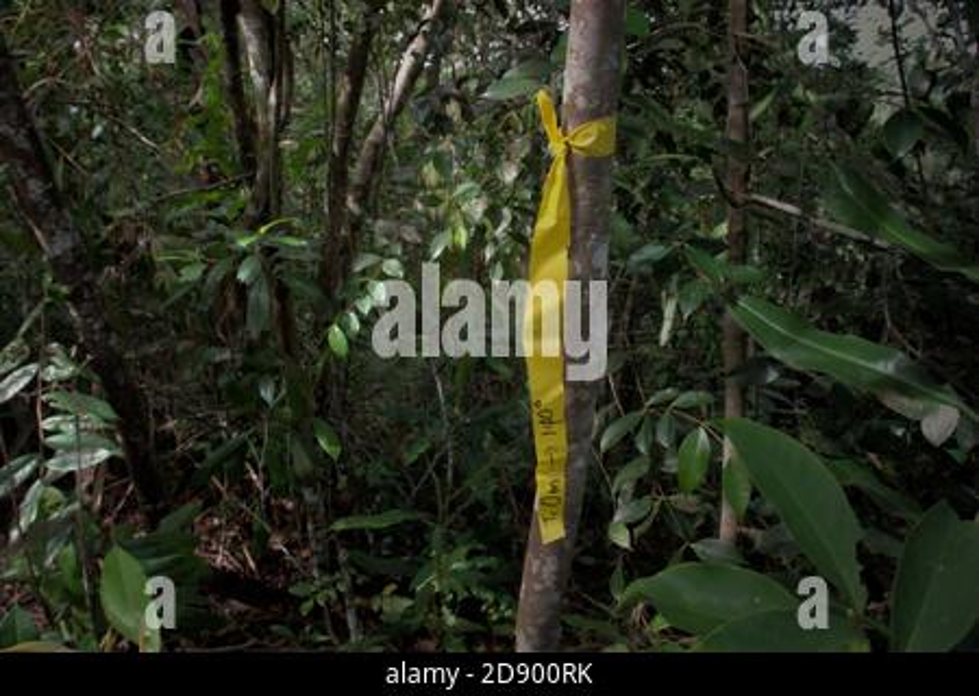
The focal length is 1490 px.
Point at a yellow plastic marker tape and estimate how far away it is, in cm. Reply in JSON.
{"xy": [551, 305], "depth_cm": 107.8}
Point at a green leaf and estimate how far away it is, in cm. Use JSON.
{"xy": [803, 501], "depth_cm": 101.0}
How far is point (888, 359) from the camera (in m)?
1.116
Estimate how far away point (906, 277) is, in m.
1.332
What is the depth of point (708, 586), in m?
1.013
